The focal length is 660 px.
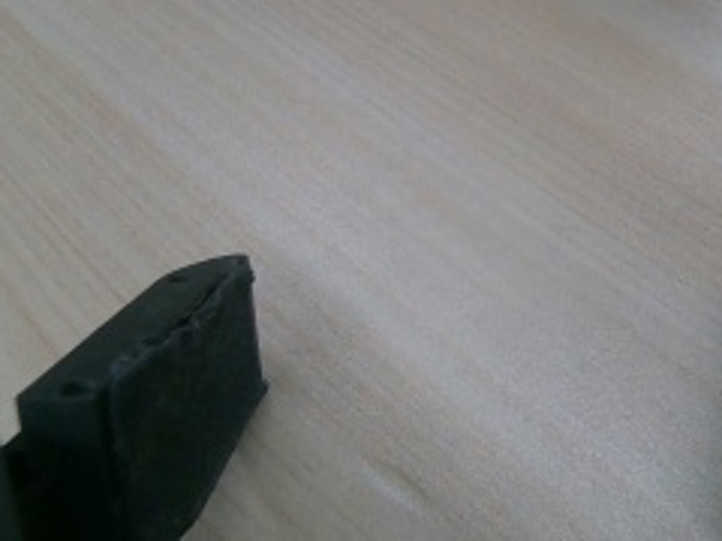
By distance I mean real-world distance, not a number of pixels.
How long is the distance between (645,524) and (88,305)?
9.4 centimetres

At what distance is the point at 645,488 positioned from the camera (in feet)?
0.299

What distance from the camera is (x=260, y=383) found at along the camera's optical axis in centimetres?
10.4

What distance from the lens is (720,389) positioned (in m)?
0.095

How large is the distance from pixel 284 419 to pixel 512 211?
0.169 feet

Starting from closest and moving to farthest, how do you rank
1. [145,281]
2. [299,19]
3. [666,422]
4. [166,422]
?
[166,422]
[666,422]
[145,281]
[299,19]

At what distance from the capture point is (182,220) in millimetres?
122

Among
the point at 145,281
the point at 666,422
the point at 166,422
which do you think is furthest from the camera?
the point at 145,281

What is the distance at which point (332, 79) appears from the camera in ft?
0.435

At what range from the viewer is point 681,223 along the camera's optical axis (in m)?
0.108

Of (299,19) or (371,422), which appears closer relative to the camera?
(371,422)

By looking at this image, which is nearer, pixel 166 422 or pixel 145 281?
pixel 166 422

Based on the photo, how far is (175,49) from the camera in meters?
0.141

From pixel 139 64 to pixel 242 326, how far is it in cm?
8.1

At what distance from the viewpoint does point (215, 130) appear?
0.130 meters

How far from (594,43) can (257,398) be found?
0.312 feet

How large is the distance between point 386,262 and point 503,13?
64mm

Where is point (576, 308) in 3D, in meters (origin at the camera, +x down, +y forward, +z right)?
(0.006, 0.104, 0.036)

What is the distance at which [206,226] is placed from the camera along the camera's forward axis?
121 millimetres

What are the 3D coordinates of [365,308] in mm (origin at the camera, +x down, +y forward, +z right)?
(6, 110, 1)

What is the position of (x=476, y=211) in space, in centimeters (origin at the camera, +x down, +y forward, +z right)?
(-1.0, 11.5, 2.1)

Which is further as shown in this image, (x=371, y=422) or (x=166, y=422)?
(x=371, y=422)

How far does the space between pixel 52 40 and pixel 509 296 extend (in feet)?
0.363
